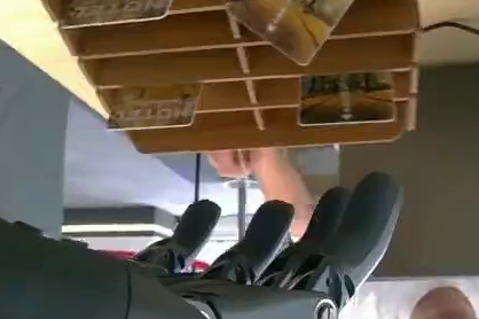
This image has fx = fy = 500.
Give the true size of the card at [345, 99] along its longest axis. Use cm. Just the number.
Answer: 5.3
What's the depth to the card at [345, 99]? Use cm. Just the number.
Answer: 28.5
